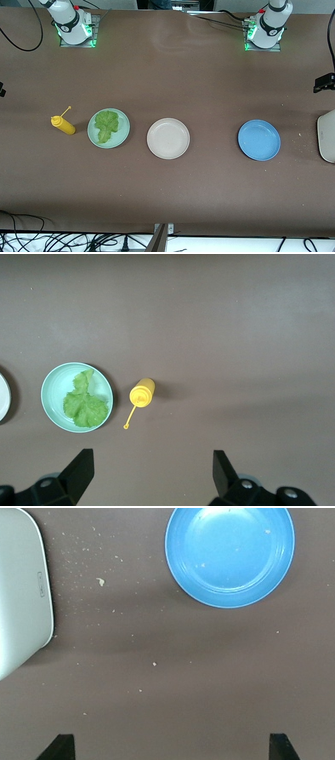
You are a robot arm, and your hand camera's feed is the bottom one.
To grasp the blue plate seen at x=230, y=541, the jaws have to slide right.
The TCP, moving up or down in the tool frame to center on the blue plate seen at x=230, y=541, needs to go 14.8 centimeters up.
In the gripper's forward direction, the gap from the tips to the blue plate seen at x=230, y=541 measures 37.0 centimeters.
